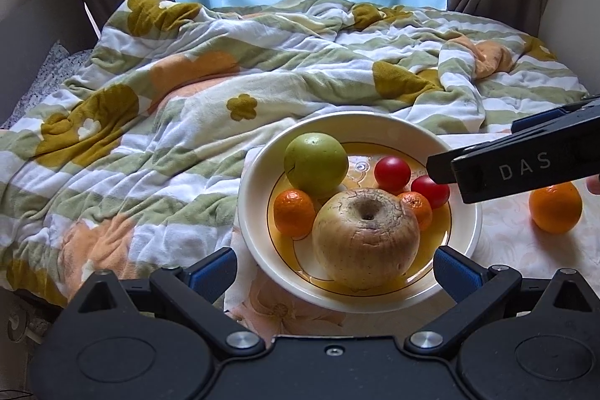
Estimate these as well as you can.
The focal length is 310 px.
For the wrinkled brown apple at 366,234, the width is 6.8 centimetres.
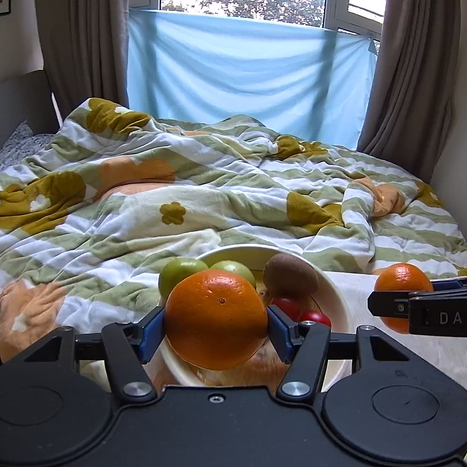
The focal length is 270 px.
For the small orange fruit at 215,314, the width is 5.1 centimetres.
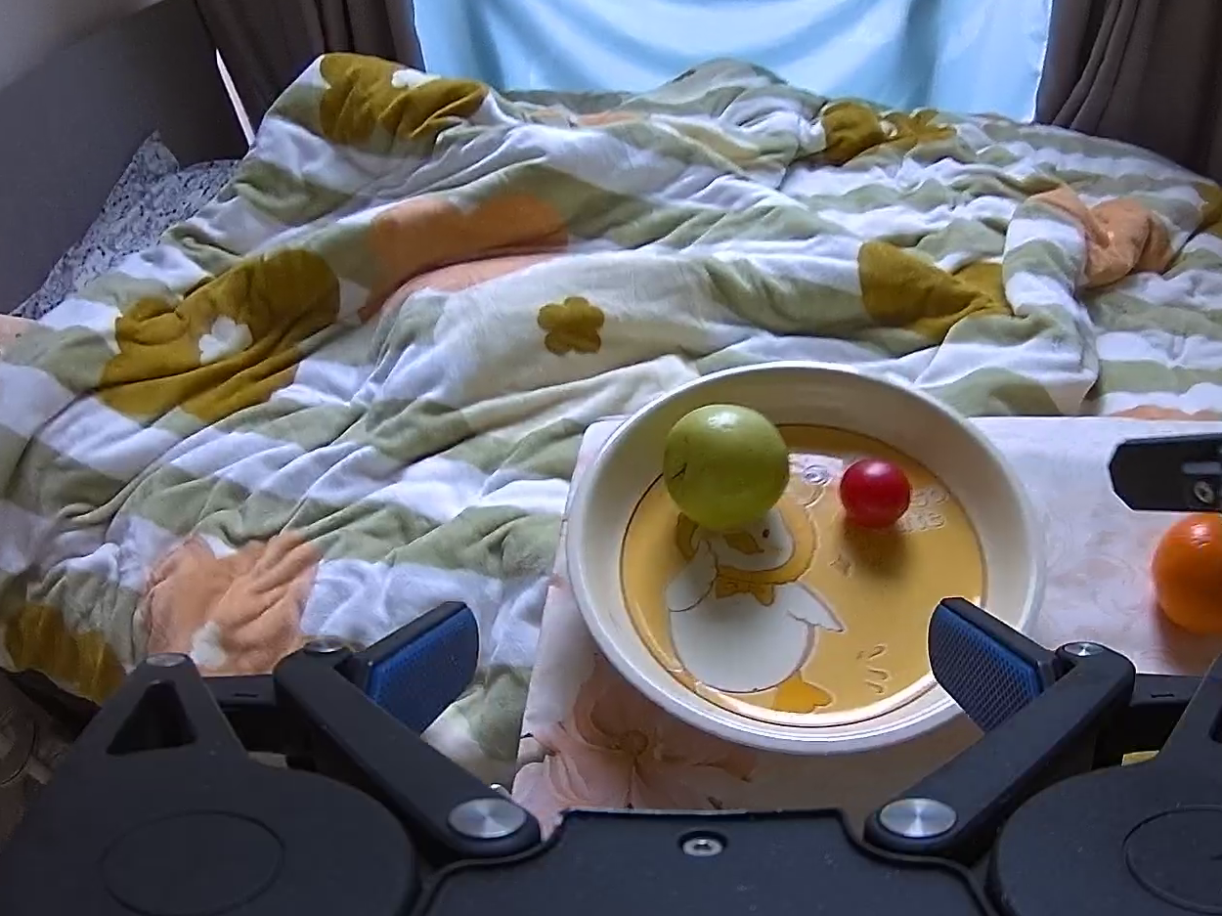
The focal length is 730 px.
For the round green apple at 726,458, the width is 5.3 centimetres.
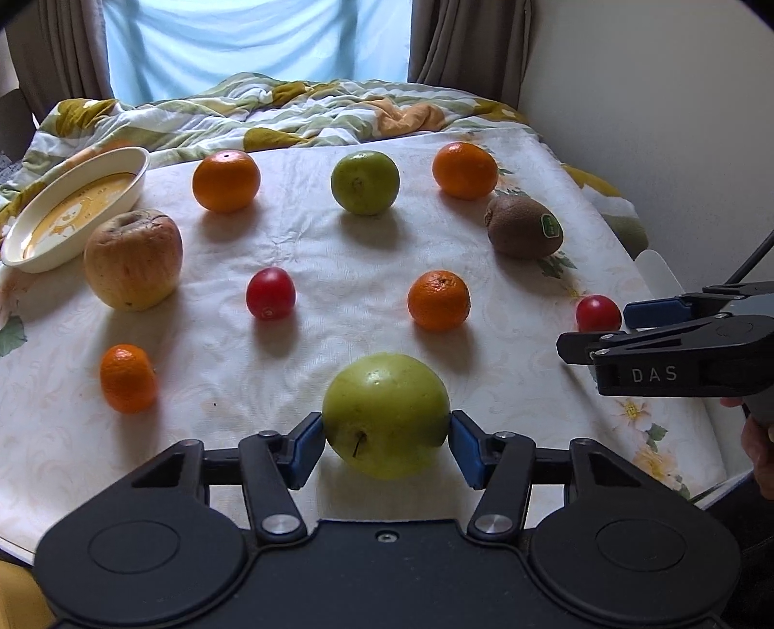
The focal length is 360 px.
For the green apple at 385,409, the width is 4.8 centimetres.
